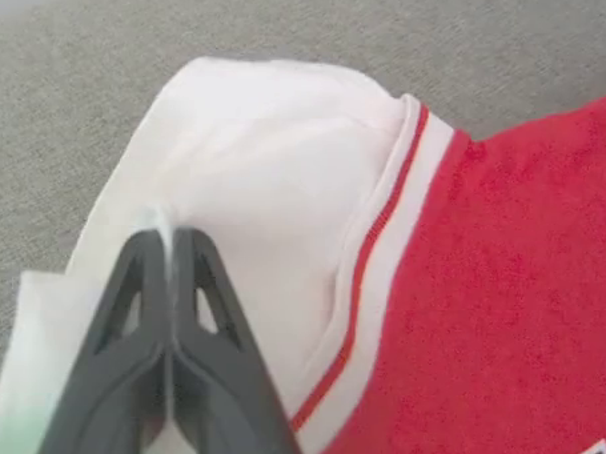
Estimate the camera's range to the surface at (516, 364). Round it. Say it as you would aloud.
twenty-three centimetres
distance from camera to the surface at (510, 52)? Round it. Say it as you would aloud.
thirty centimetres
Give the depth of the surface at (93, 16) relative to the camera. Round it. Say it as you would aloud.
twenty-nine centimetres
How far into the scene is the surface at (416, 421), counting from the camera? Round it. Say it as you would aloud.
twenty-one centimetres
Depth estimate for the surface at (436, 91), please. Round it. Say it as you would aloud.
twenty-eight centimetres
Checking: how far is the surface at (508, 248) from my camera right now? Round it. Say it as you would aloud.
twenty-five centimetres
